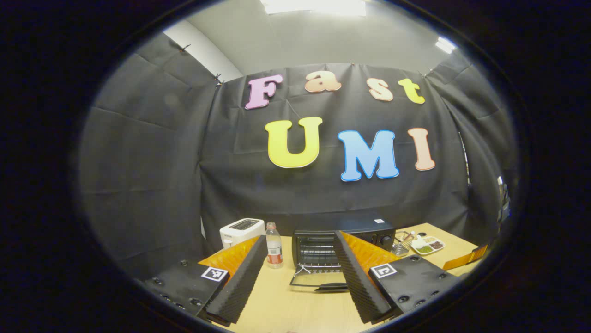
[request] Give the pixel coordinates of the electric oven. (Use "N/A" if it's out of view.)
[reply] (318, 248)
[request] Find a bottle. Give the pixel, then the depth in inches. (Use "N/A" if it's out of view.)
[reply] (274, 252), 18.2 inches
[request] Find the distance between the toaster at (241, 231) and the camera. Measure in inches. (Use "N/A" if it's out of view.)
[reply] 20.8
